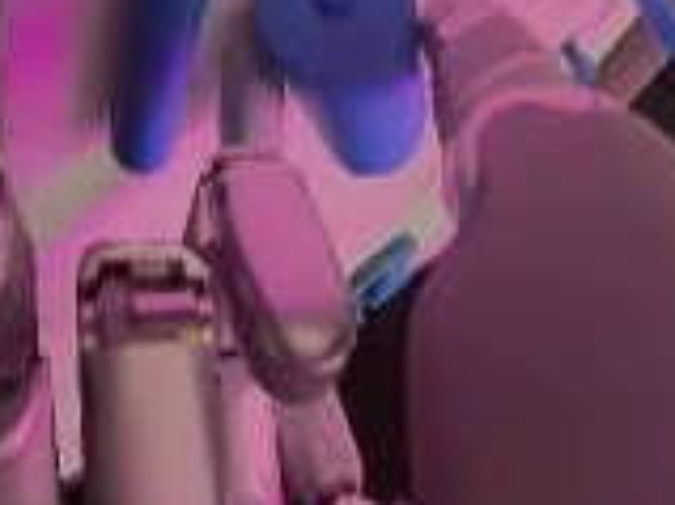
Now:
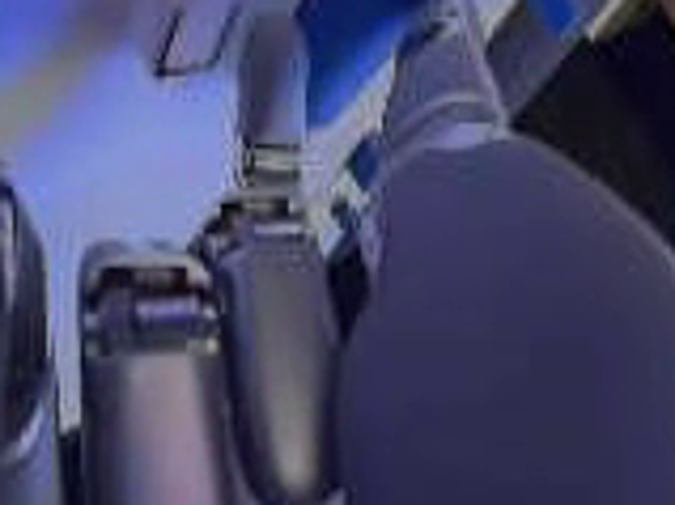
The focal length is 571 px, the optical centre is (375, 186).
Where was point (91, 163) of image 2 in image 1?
[319, 158]
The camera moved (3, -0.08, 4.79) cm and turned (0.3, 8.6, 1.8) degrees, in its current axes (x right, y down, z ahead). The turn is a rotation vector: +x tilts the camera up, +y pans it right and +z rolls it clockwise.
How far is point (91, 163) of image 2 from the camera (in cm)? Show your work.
Match in image 1: (319, 158)
Lens distortion: too large to triangulate
Estimated depth ~ 15.1 cm
